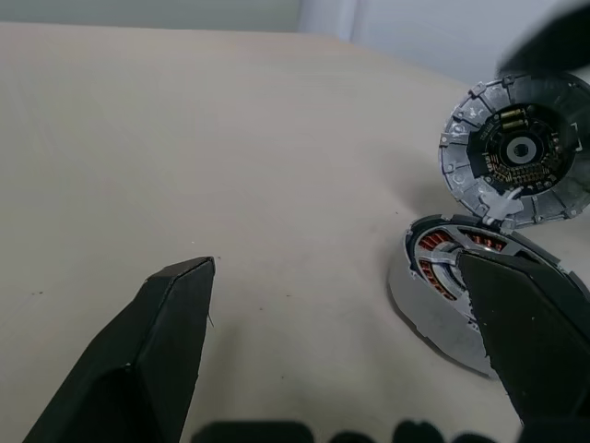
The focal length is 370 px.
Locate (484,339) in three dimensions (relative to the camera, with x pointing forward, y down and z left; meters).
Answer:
(0.091, 0.029, -0.047)

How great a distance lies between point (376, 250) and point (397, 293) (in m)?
0.05

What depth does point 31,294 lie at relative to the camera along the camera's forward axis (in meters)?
0.14

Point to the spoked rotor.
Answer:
(454, 261)

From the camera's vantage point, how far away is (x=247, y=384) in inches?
4.91

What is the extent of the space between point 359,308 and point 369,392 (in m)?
0.04

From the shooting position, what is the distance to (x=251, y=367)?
131 millimetres

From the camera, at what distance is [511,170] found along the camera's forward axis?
17.0 cm

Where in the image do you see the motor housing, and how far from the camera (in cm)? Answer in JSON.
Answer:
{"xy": [423, 308], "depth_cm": 14.7}

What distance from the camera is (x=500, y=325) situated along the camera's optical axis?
0.08 metres

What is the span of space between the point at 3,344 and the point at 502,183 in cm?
21.3

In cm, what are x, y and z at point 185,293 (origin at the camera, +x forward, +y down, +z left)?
(8.1, 1.6, 2.5)

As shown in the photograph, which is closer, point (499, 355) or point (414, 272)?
point (499, 355)

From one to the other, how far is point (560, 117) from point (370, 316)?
0.12m

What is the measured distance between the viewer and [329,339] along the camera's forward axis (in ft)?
0.49

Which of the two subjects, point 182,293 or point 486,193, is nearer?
point 182,293

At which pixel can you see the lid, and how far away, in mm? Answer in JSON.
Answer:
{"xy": [516, 152], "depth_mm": 167}

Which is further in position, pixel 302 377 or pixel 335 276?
pixel 335 276

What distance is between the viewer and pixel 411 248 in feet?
0.54

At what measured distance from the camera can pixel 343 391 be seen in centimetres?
13.0
